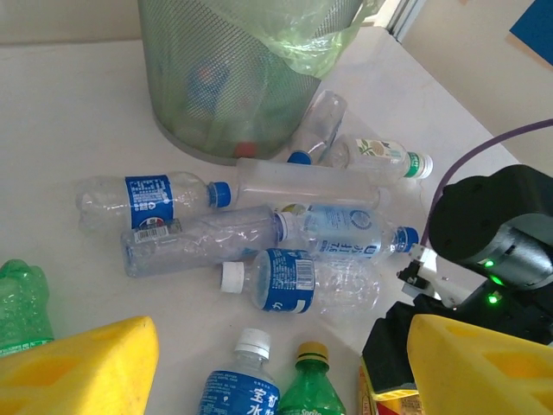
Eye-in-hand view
camera range to the point at (47,86) (millimetres) ... 454
camera range to the bin at (233,79) (millimetres) ... 334
camera range to the green bottle at (19,302) (millimetres) ... 259
